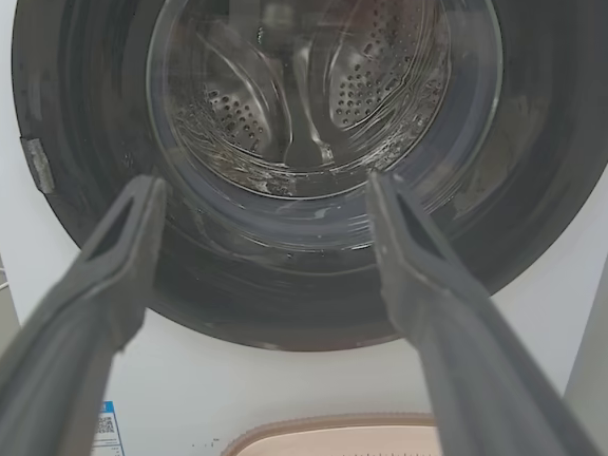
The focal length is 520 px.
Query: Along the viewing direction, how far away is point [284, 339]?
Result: 20.7 inches
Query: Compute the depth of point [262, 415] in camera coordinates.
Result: 24.8 inches
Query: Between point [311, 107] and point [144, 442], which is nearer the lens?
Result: Point [311, 107]
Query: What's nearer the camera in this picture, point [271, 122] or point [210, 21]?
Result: Point [210, 21]
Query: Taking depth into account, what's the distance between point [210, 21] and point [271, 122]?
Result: 4.5 inches
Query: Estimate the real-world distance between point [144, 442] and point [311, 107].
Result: 17.3 inches
